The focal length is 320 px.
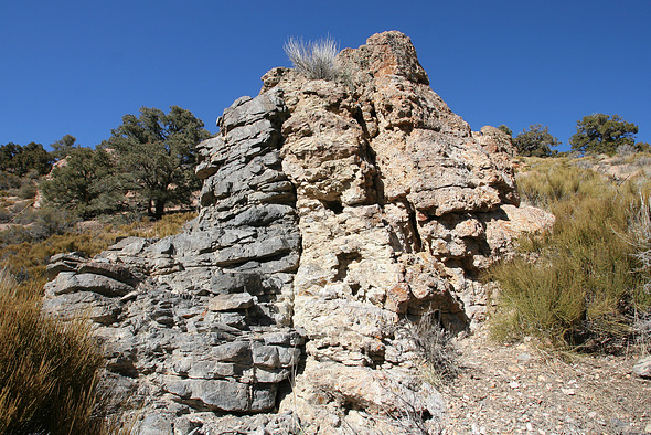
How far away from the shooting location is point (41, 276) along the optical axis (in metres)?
9.23

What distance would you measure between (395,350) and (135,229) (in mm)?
14960

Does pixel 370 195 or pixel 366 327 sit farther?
pixel 370 195

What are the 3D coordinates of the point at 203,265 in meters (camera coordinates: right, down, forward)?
(-2.34, 0.91, 6.11)

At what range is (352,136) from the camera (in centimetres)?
595

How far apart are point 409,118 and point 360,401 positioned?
4.77 meters

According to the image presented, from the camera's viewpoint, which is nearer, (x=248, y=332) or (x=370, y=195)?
(x=248, y=332)

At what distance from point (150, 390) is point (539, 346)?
16.3 ft

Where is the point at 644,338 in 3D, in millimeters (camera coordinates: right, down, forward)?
(3395, 1282, 3482)

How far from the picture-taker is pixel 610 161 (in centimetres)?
1243

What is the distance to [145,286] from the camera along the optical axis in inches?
223

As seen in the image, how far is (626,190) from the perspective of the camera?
5.87m

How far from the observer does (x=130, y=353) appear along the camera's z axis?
4.41 meters

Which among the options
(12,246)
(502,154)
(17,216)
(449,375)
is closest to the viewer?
(449,375)

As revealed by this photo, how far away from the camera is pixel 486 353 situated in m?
4.27

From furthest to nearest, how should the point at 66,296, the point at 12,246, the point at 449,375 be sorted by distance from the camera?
the point at 12,246
the point at 66,296
the point at 449,375

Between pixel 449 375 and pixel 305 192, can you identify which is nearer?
pixel 449 375

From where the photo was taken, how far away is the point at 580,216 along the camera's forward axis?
16.3ft

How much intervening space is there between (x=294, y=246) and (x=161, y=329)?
8.06 ft

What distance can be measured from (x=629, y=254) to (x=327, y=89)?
214 inches

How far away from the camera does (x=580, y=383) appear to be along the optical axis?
11.1 feet

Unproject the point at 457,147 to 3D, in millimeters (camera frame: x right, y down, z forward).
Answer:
(2463, -1315, 6053)

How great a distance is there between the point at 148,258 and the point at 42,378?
3.87 m
